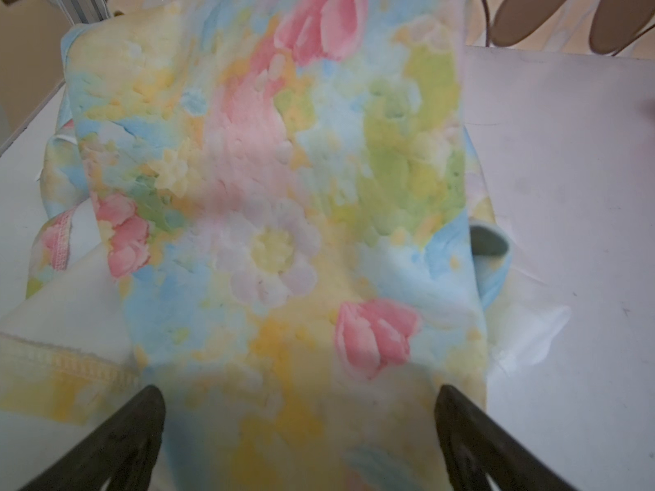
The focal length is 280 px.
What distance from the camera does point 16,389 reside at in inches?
3.37

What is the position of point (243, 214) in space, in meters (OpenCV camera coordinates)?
(-0.039, -0.013, 0.122)

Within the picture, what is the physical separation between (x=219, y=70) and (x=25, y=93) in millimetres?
314

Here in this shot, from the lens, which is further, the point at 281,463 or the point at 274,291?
the point at 274,291

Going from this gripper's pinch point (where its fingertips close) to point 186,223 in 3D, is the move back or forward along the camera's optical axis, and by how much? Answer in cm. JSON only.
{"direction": "forward", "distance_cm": 3.0}

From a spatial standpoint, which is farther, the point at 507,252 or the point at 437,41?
the point at 507,252

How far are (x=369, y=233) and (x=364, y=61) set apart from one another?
0.053m

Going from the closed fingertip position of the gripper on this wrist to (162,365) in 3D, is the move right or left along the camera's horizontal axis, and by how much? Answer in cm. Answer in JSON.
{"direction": "left", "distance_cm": 5.5}

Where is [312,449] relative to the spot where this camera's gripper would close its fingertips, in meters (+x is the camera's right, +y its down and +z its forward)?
(0.004, 0.018, 0.005)

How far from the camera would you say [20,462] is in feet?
0.270

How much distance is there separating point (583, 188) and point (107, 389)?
1.096 ft

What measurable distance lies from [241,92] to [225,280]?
0.248 ft

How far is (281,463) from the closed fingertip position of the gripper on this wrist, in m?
0.022

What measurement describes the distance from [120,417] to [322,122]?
0.346 ft

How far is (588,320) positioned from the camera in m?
0.179

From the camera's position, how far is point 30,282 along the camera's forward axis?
5.33 inches

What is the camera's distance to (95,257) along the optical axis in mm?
117

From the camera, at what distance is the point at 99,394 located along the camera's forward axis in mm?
97

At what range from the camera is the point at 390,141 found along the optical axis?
0.301ft

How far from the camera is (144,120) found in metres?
0.135

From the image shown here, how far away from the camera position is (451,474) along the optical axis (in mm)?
89

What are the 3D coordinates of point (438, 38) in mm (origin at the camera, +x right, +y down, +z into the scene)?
(31, -55, 81)

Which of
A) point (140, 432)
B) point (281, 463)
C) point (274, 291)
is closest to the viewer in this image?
point (140, 432)

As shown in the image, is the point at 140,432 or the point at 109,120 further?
the point at 109,120

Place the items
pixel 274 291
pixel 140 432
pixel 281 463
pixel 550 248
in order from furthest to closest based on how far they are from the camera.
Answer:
pixel 550 248, pixel 274 291, pixel 281 463, pixel 140 432

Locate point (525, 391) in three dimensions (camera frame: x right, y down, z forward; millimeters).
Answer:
(101, 71, 153)

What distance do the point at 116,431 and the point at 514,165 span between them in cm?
29.7
